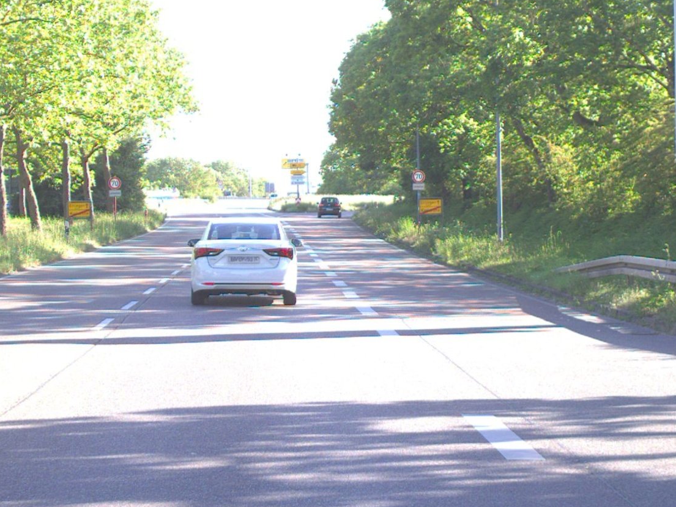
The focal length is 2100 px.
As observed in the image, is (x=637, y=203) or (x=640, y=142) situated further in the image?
(x=637, y=203)

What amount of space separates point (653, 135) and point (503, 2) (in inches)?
329

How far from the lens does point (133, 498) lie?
11370 millimetres

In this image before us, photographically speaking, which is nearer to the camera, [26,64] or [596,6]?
[596,6]

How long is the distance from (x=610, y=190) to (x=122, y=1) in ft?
72.0

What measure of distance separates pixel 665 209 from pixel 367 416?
122 ft

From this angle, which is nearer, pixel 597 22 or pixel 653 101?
pixel 653 101

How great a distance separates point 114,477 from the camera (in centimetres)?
1231

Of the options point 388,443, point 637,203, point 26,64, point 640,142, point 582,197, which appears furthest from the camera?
point 582,197

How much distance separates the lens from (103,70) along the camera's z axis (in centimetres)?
6689

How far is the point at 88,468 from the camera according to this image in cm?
1292

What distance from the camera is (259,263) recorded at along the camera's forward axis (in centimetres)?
3379

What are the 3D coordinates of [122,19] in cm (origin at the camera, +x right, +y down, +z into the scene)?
(-666, -718, 6465)

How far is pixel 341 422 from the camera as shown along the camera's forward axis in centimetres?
1587

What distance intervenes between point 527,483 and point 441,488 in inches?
24.3

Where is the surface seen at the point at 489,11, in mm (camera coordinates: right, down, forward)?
(4533, -7207, 62811)

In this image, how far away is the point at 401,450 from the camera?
14.0 meters

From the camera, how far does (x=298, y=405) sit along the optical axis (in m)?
17.4

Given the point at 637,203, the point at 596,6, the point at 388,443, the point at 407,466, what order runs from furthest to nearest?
the point at 637,203, the point at 596,6, the point at 388,443, the point at 407,466

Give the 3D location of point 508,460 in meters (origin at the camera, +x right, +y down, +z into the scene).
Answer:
(1.09, 1.33, 13.53)

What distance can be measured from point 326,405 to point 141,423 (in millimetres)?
2264

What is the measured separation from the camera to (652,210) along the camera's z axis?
180 ft

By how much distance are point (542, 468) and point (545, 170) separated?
63174mm
